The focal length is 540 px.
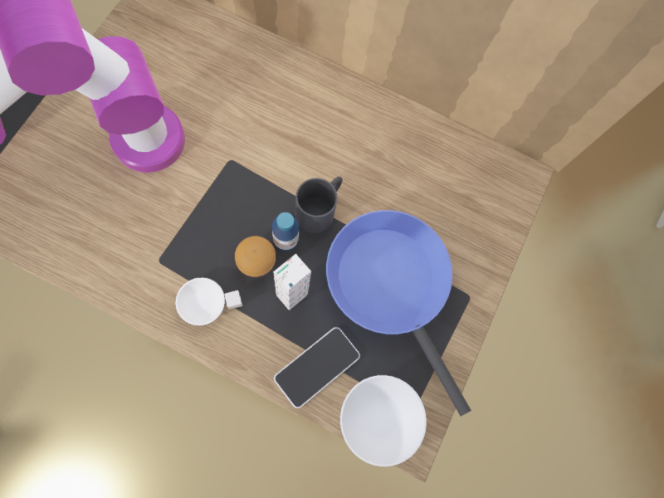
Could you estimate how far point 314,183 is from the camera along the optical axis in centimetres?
101.0

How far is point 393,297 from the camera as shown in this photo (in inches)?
40.84

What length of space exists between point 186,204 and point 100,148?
0.701ft

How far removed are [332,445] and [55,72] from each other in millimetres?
1475

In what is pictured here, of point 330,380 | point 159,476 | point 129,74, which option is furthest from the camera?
point 159,476

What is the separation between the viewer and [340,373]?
3.237ft

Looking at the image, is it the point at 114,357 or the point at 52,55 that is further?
the point at 114,357

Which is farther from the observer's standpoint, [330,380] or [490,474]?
[490,474]

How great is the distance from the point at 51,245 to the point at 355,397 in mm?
640

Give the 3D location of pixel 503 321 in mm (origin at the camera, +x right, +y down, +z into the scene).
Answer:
(636, 270, 1992)

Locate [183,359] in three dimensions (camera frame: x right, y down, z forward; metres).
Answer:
(-0.519, 0.386, 1.869)

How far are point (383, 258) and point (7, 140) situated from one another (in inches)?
50.90

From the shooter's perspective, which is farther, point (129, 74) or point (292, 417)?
point (292, 417)

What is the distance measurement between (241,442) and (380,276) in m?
1.05

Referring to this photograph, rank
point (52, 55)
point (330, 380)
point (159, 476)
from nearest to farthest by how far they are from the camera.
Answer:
1. point (52, 55)
2. point (330, 380)
3. point (159, 476)

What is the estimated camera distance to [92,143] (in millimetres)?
1083

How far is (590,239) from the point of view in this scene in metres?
2.11

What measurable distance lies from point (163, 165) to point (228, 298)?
302mm

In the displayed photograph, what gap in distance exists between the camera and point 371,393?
3.211 ft

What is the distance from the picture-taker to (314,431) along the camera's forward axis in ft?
6.03

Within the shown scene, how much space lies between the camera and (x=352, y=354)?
39.26 inches

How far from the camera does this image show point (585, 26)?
80.4 cm

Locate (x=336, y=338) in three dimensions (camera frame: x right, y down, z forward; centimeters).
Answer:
(0.9, 16.7, 100.3)
